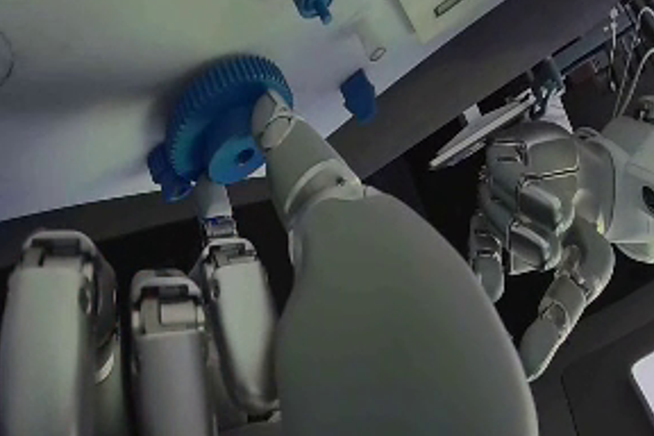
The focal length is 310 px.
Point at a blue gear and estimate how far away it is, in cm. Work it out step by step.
Location: (210, 132)
Edge pixels: (194, 182), (256, 58)
Apparent span = √((256 - 194)² + (182 - 58)²) = 139 px
Physical span ≈ 5.6 cm
Depth = focal length × physical span / apparent span = 310 × 5.6 / 139 = 12.5 cm
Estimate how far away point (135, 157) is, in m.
0.141
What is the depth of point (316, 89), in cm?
17.8
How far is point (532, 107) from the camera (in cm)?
110.2
